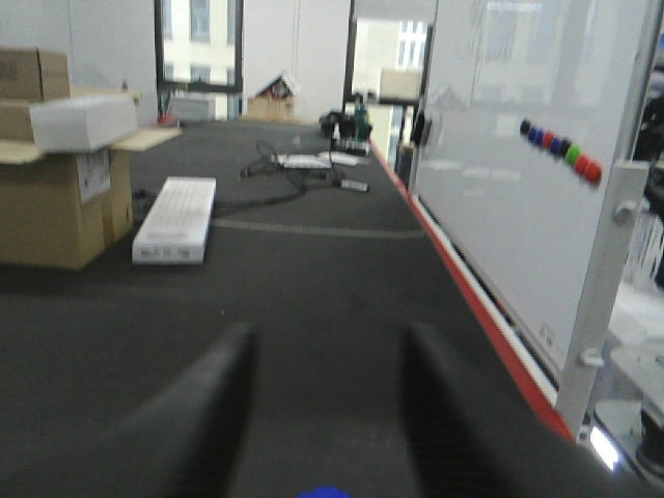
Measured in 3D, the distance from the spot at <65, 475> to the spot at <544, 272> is 798 millimeters.
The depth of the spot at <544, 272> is 779 millimeters.
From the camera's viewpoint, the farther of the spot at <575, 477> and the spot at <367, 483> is the spot at <367, 483>.
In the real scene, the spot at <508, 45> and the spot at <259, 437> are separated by 810 millimeters, point to point.
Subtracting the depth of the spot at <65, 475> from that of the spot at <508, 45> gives 906 millimeters.
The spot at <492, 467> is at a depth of 72 millimeters.
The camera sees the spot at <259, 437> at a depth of 618 millimeters.
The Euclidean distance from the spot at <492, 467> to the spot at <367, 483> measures 545 millimeters.
